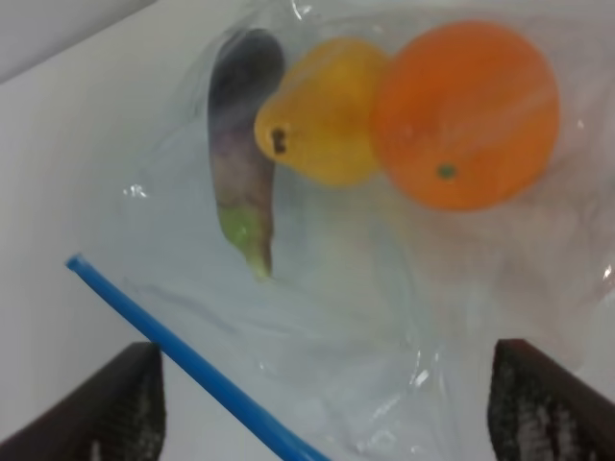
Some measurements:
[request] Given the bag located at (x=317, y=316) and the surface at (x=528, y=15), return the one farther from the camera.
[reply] the bag located at (x=317, y=316)
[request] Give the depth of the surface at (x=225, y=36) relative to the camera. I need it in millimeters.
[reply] approx. 436 millimeters
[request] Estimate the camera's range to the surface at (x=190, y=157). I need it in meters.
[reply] approx. 0.433 meters
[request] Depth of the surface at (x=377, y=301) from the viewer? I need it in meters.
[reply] approx. 0.306 meters
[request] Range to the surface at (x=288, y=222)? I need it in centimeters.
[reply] approx. 35.3 centimeters
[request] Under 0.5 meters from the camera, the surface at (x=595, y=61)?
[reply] yep
